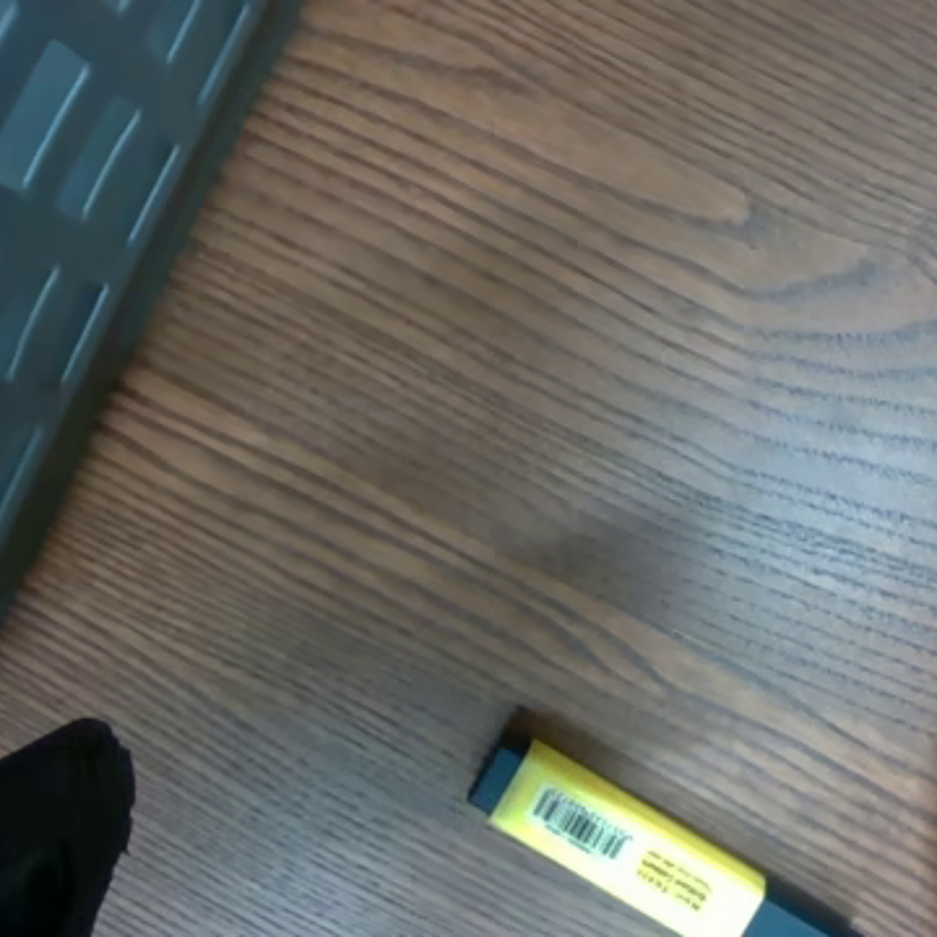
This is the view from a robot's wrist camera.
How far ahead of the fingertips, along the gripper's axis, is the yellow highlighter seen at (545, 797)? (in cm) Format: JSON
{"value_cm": 9.3}
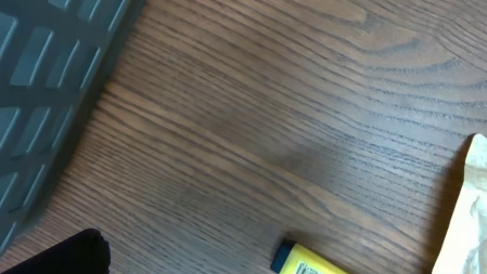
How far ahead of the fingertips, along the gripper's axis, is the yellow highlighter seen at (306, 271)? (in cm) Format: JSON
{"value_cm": 9.0}
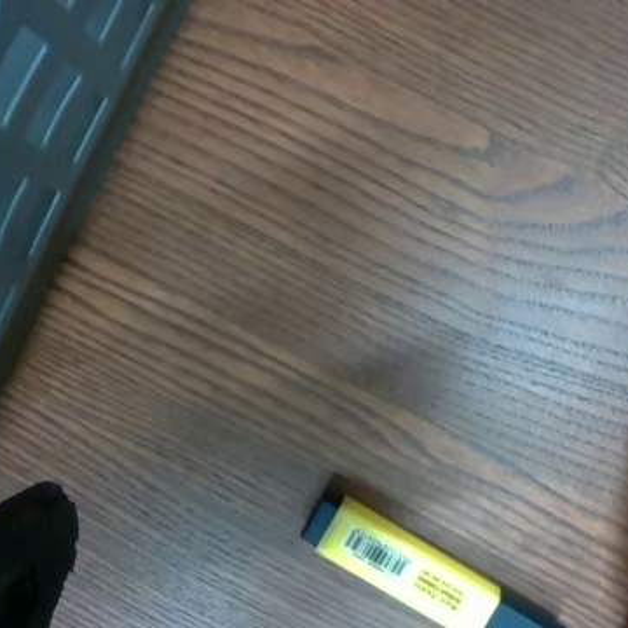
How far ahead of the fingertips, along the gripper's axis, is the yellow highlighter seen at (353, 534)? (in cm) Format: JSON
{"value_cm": 9.3}
